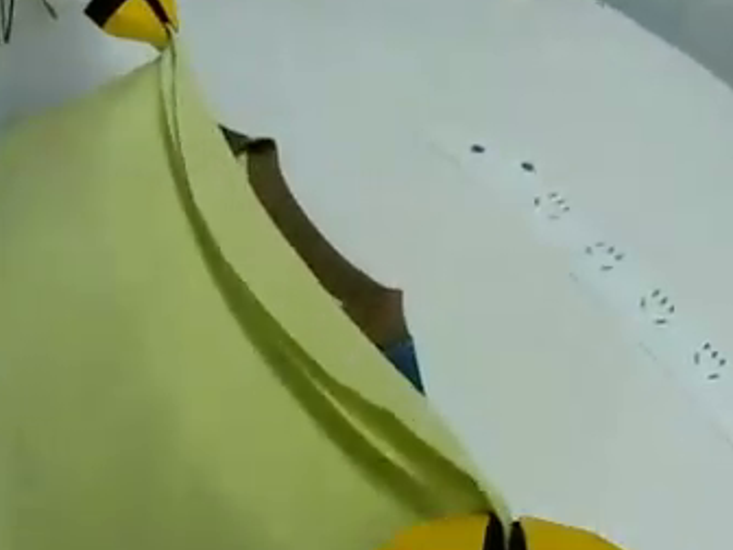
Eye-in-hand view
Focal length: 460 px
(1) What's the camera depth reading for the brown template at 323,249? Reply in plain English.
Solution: It's 20.2 cm away.
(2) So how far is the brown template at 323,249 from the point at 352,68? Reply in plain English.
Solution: ~18.6 cm
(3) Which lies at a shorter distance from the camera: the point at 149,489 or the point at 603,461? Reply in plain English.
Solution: Looks like the point at 149,489.
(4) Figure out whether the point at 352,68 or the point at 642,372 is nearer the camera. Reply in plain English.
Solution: That would be the point at 642,372.
